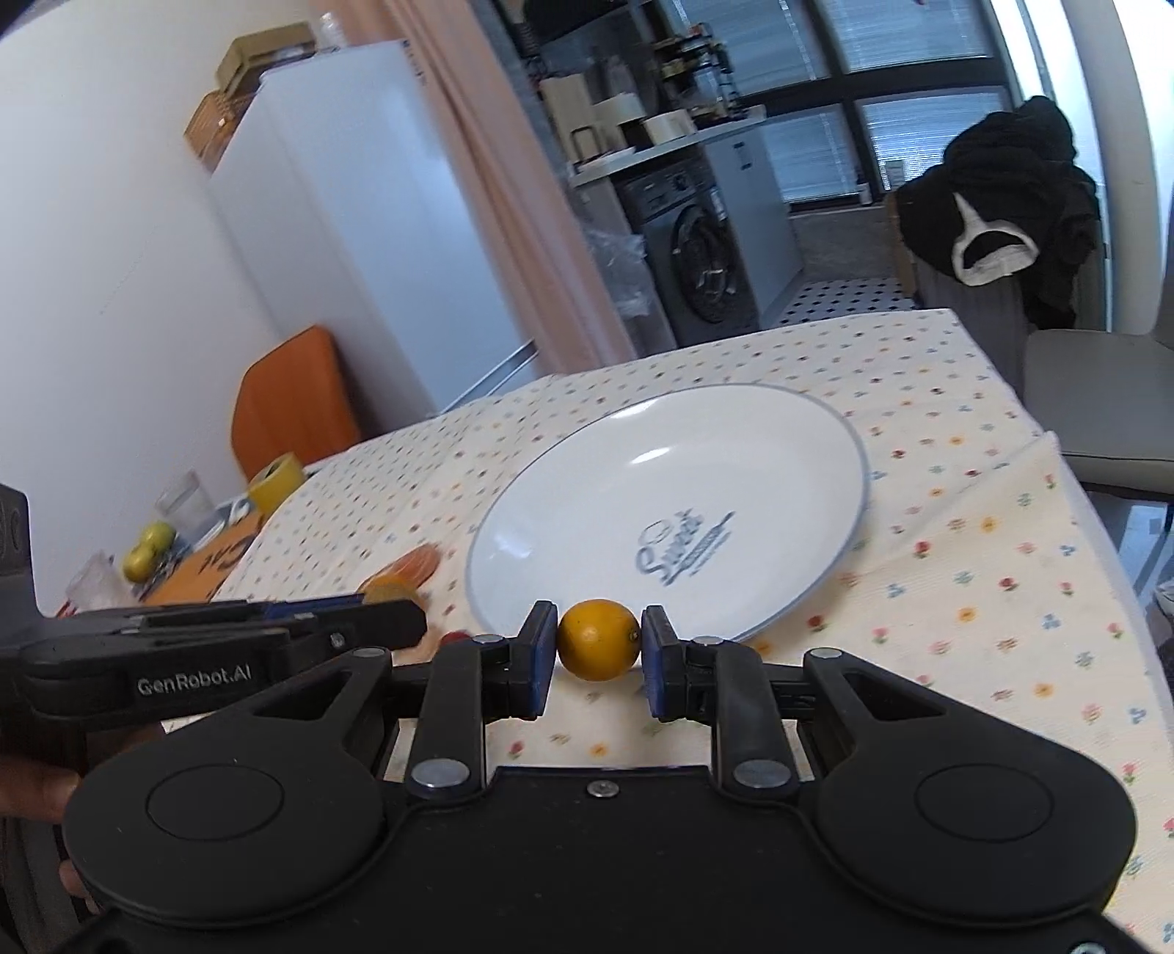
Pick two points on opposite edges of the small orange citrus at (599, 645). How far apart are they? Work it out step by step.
Physical span ≈ 2.0 cm
Endpoints: (599, 599), (599, 682)
Span in the image = 682 - 599 = 83 px
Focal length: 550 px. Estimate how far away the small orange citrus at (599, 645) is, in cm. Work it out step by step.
Depth = focal length * physical span / span in the image = 550 * 2.0 / 83 = 13.3 cm
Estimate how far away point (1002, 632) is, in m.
0.167
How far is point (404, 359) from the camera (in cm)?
103.5
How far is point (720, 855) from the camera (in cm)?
4.4
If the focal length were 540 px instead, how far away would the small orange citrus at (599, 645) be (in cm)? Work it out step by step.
Depth = focal length * physical span / span in the image = 540 * 2.0 / 83 = 13.0 cm
